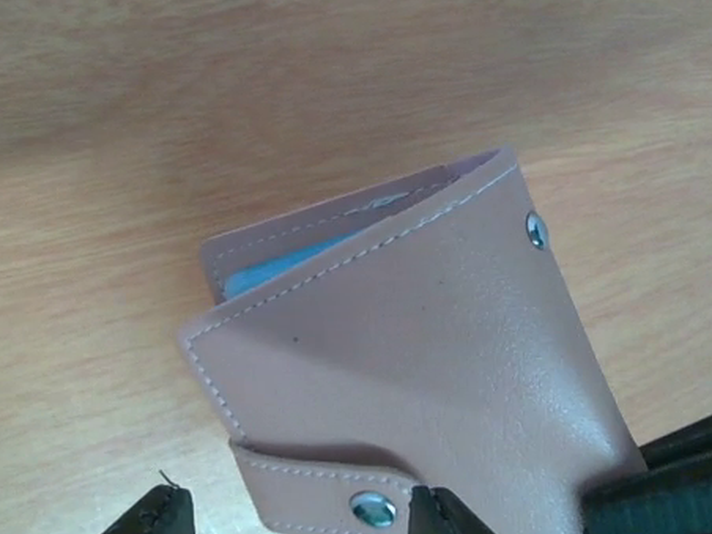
### Please report the distance between the lens and the surface at (462,413). Measure in centimeters.
11.7 centimeters

### the depth at the surface at (92,443)? Measure in centimeters.
17.6 centimeters

### Is the surface at (641,451) located more distant from the camera compared to the surface at (147,40)?
No

### Quick one: depth of the surface at (126,40)? Measure in centimeters.
17.1 centimeters

